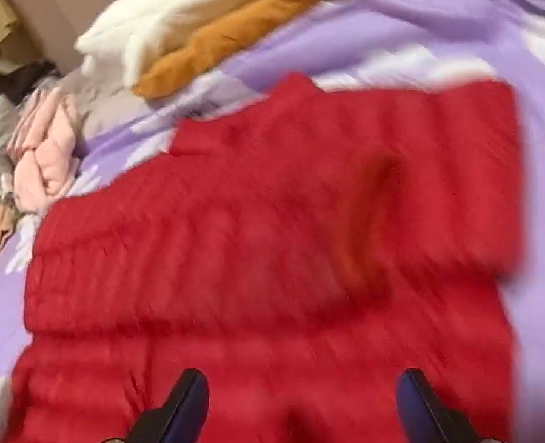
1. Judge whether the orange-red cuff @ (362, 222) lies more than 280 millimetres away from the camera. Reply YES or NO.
NO
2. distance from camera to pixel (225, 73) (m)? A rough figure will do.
around 0.44 metres
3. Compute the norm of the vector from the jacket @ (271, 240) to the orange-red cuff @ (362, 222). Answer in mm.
around 47 millimetres
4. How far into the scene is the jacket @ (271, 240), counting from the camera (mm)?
around 190 millimetres
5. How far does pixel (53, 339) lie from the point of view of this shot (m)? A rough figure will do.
around 0.26 metres
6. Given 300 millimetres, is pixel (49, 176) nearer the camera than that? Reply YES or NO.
NO
